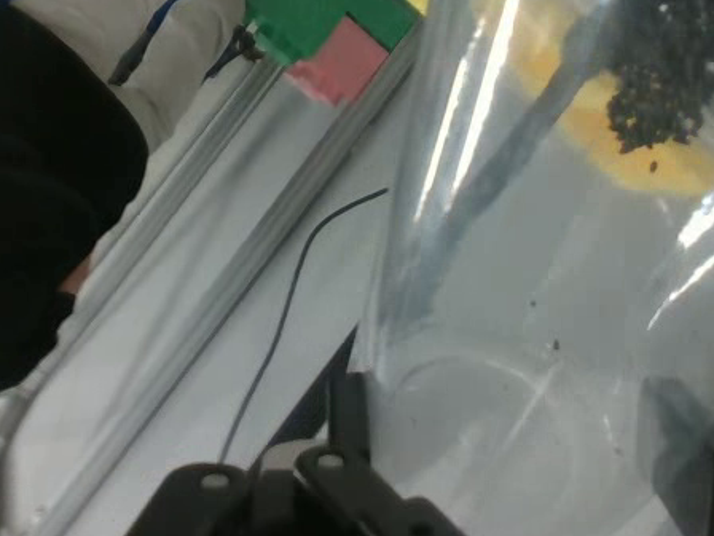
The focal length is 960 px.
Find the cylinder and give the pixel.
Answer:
[550, 256]

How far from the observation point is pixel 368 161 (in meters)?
2.357

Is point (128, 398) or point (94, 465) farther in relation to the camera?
point (128, 398)

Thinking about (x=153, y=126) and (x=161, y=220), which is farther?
(x=161, y=220)

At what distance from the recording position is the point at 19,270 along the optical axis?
4.659 feet

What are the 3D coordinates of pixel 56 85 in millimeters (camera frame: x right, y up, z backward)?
(-462, 282, -1477)

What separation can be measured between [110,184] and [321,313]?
1.963 feet

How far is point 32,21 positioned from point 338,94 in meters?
1.129

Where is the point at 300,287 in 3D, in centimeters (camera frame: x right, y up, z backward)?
(-12.9, -4.6, -219.1)

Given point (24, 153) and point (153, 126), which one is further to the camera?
point (153, 126)

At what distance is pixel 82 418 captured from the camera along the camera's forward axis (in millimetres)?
2962

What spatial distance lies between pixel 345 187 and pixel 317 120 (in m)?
0.604

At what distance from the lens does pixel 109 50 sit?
159.8 centimetres

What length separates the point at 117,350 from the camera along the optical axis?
309.0cm

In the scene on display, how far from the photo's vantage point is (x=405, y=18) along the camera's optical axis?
2.484m

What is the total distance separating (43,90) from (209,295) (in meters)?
1.000

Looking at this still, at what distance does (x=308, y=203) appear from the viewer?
7.992 feet

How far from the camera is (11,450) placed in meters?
3.579
